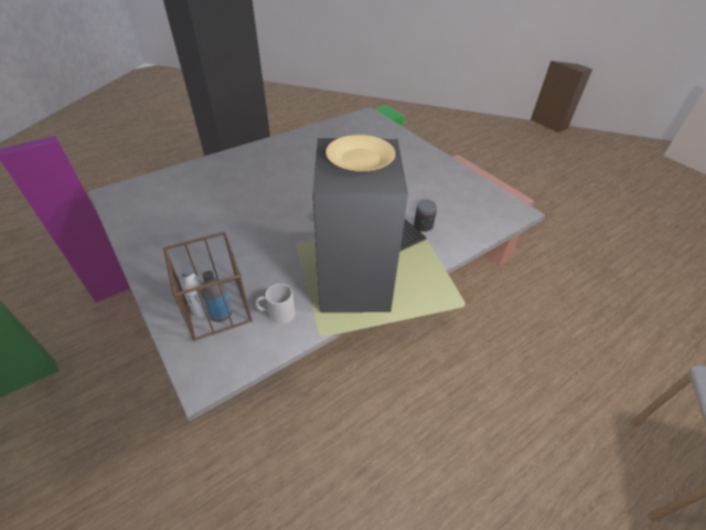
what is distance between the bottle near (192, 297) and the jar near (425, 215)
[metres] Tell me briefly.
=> The distance is about 0.85 metres.
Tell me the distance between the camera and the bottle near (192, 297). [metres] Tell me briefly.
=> Maybe 1.20 metres.
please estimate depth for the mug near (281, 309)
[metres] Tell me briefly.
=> 1.20 metres.
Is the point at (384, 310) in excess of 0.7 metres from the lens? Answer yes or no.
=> Yes.
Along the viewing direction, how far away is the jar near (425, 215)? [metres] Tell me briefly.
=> Around 1.51 metres.
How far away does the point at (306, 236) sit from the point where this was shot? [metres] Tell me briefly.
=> It's 1.53 metres away.
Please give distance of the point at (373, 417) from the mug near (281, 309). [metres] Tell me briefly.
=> Roughly 0.87 metres.
